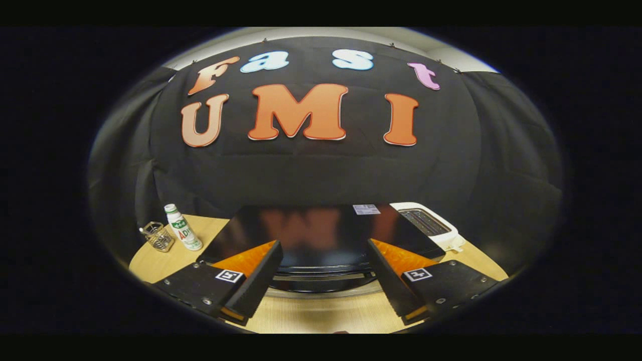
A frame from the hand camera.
the oven near <321, 235> depth: 24.8 cm
line length the oven near <321, 235> to the white slot toaster near <426, 223>: 27.8 cm
depth at pixel <353, 233>: 25.4 cm
distance camera to the white slot toaster near <426, 223>: 34.4 cm
depth at pixel <206, 132>: 57.6 cm
